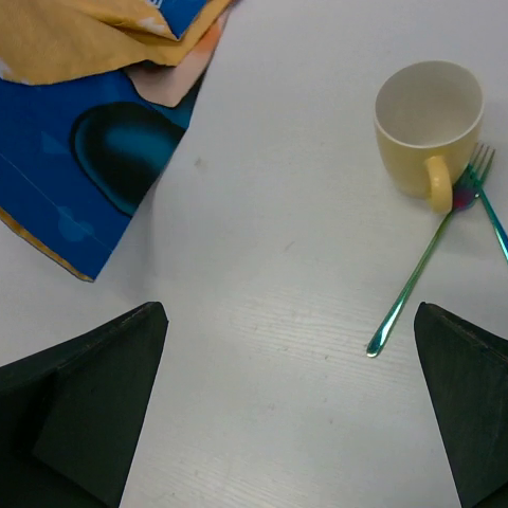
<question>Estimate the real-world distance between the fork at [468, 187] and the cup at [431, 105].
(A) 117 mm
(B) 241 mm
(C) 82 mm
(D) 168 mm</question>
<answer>C</answer>
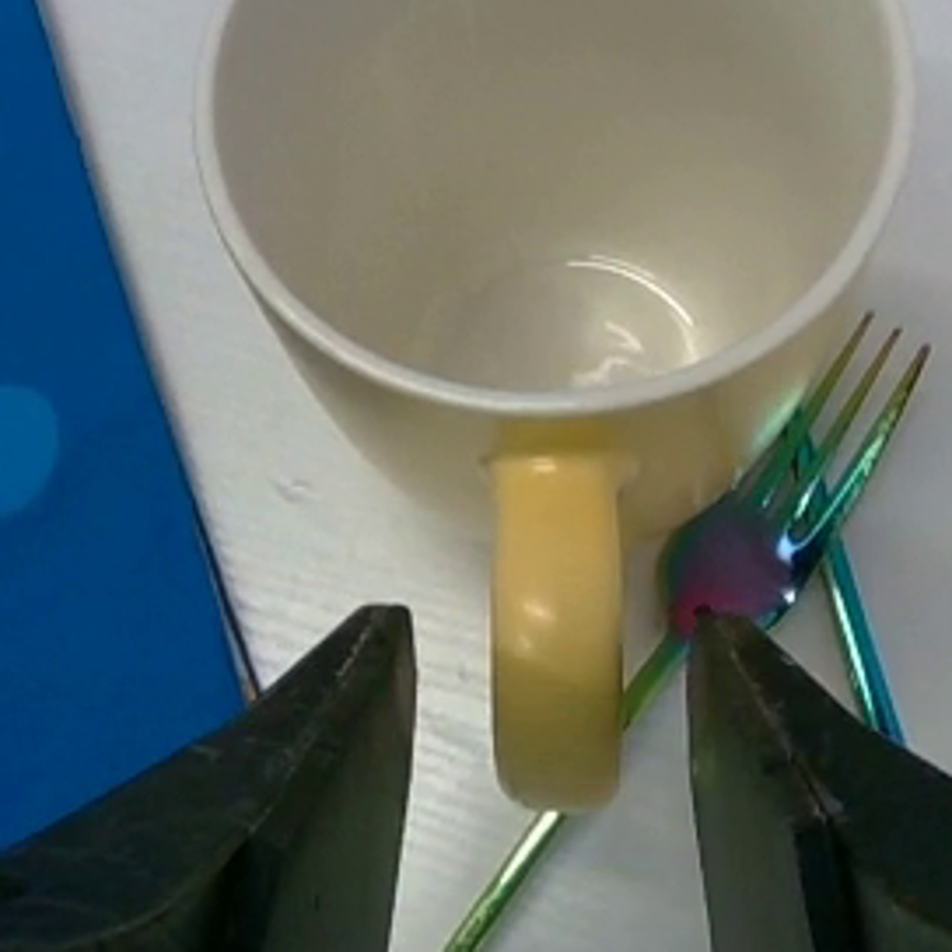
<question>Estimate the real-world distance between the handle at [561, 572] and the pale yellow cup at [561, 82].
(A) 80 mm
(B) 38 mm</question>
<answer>A</answer>
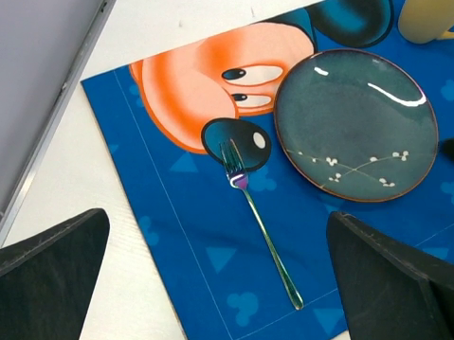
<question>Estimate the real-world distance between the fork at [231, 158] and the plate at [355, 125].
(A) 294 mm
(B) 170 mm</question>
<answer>B</answer>
